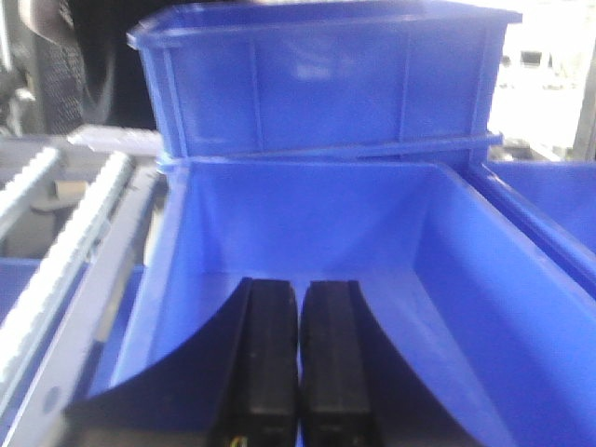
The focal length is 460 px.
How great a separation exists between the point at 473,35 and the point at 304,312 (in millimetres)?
557

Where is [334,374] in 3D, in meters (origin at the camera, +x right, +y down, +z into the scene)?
(0.009, 0.030, 0.082)

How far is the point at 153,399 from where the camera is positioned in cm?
6.8

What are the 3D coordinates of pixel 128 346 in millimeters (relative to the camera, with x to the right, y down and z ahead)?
(-98, 90, 290)

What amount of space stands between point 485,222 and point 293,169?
23.3 cm

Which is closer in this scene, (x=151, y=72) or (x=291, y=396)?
(x=291, y=396)

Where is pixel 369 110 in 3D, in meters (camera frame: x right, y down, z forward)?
(0.106, -0.119, 0.586)

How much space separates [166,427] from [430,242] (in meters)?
0.590

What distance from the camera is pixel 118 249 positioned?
63.1cm

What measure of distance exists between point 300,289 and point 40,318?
0.315m

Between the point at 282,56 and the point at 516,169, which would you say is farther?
the point at 516,169

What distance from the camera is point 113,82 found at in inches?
37.78

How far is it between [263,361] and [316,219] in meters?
0.535

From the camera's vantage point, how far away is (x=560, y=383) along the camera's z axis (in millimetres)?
377

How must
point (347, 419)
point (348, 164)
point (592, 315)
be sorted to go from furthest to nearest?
1. point (348, 164)
2. point (592, 315)
3. point (347, 419)

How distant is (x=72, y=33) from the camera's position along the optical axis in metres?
0.953

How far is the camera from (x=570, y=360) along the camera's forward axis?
0.365 m

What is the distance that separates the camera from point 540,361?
399 millimetres

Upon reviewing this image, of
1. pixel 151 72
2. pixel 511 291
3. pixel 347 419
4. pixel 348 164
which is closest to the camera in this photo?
pixel 347 419

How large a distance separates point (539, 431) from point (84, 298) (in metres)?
0.481

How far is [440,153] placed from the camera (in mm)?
616

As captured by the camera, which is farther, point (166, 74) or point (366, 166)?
point (366, 166)

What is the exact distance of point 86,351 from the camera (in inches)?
18.36
